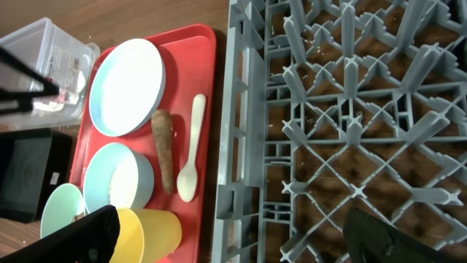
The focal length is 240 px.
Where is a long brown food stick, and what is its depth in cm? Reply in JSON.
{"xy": [161, 119], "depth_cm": 35.3}
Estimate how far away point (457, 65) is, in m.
0.22
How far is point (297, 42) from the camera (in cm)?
25.3
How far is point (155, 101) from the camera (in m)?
0.38
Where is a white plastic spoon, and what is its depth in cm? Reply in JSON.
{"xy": [187, 180], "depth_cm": 33.6}
